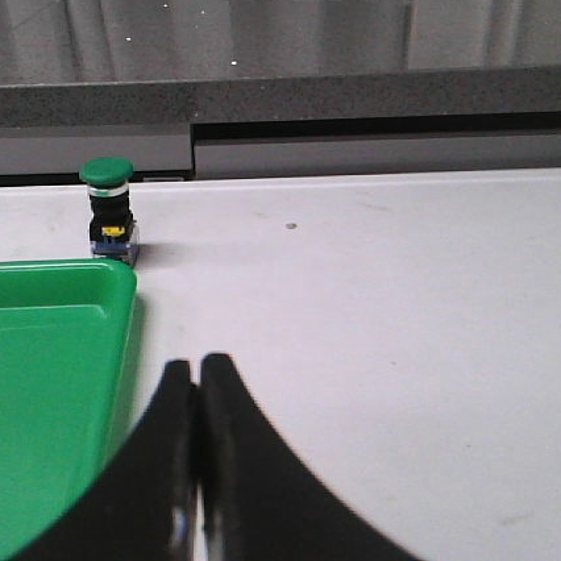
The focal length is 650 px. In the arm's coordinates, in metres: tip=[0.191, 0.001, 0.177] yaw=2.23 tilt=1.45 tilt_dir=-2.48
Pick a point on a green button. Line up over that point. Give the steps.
Green button: pixel (107, 206)
Where the gripper would land: below the image
Error right in the image ≈ -0.072 m
Error up in the image ≈ 0.323 m
Image right, in the arm's axes = (cos(yaw), sin(yaw)) = (cos(2.23), sin(2.23)) = (-0.612, 0.790)
Image up, in the arm's axes = (-sin(yaw), cos(yaw)) = (-0.790, -0.612)
Move = error right × image right + error up × image up = -0.072 × (-0.612, 0.790) + 0.323 × (-0.790, -0.612) = (-0.211, -0.255) m
Target = tip + move = (0.191, 0.001) + (-0.211, -0.255) = (-0.020, -0.254) m
Length of the move = √((-0.211)² + (-0.255)²) = 0.331 m
Lined up before moving (within 0.02 m)? 0.331 ≥ 0.02, so no
